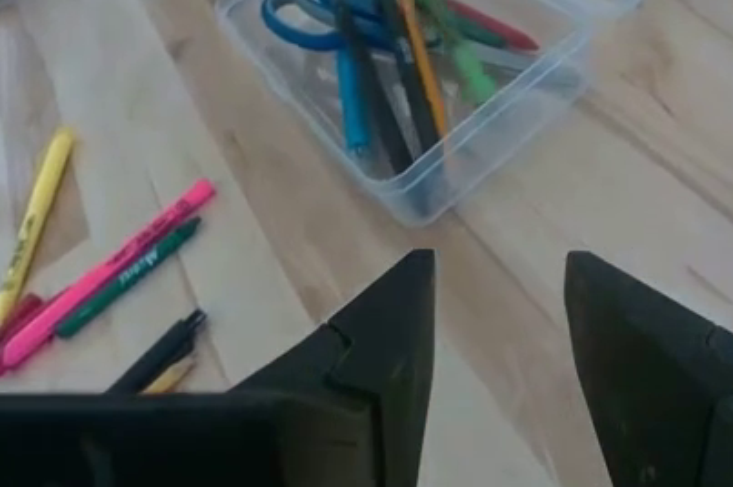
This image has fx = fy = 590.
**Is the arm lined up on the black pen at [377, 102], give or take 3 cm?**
no

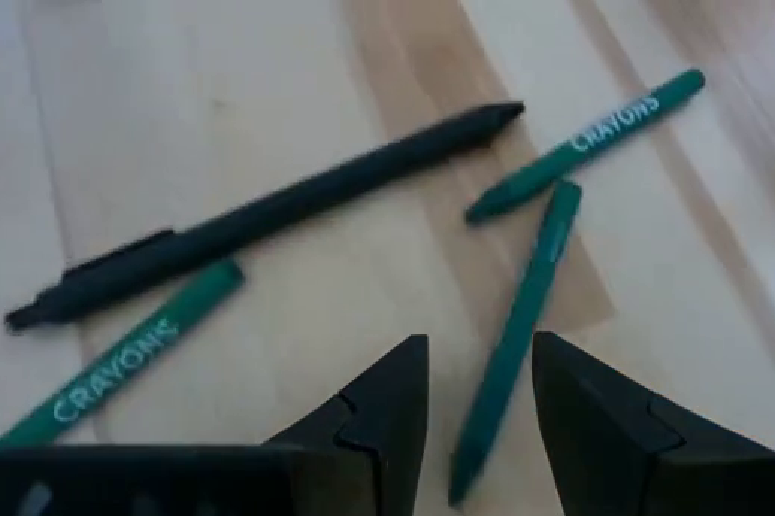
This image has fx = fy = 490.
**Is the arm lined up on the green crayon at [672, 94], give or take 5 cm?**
no

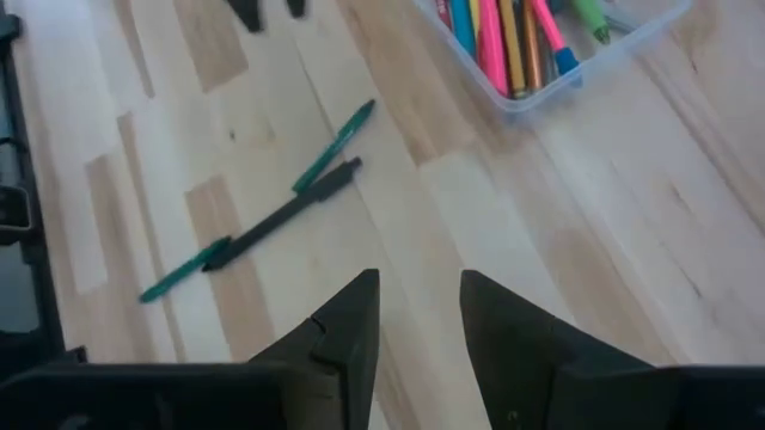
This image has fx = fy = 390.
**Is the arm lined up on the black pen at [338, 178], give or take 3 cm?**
no

